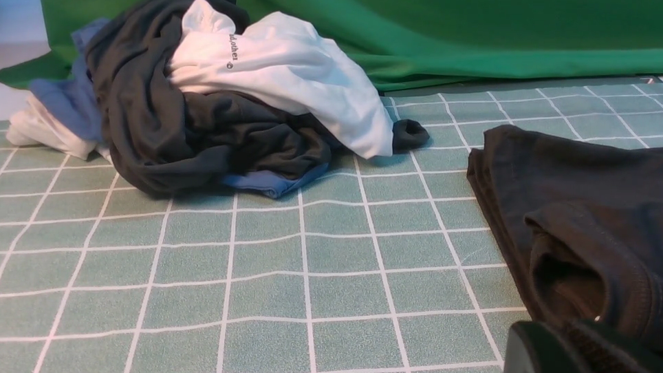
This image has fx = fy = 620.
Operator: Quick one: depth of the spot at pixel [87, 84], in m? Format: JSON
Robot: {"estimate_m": 0.497}
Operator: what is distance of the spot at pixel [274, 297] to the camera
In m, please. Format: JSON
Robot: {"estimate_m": 0.359}
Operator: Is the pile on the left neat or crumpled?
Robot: Crumpled
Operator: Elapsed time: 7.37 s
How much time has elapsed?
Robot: 7.37 s
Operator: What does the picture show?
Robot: A heap of dark, white and blue clothes and a separate dark garment lie on a green surface with a white grid, with green fabric behind.
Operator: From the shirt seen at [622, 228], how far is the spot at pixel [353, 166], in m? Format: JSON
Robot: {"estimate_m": 0.212}
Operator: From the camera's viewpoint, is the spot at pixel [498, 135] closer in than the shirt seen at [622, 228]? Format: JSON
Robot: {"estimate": false}
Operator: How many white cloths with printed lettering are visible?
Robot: One
